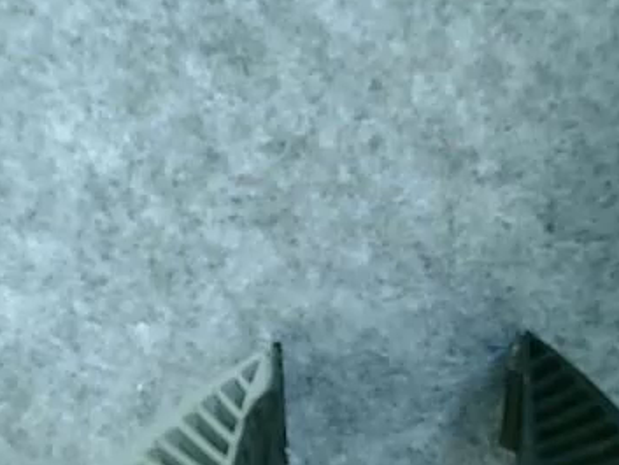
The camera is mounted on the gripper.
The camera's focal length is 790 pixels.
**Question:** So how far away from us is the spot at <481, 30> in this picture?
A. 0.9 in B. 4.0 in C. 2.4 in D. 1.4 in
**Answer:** B

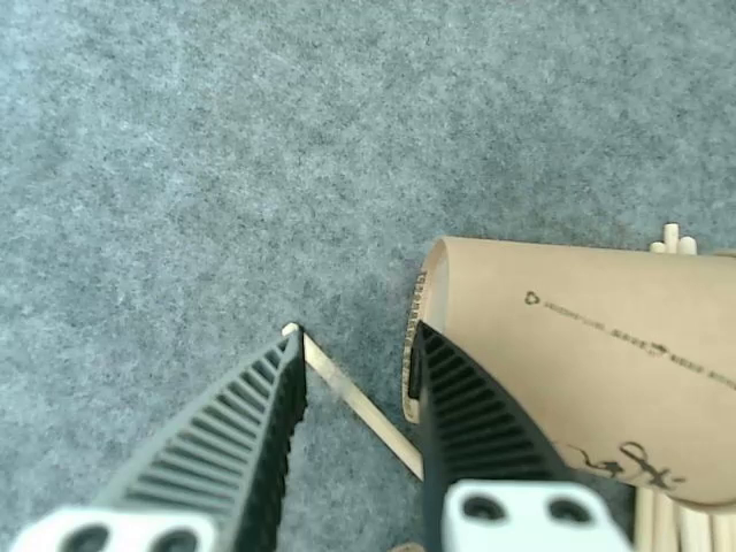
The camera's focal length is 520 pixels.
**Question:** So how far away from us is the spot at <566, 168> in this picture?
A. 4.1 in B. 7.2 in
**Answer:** B

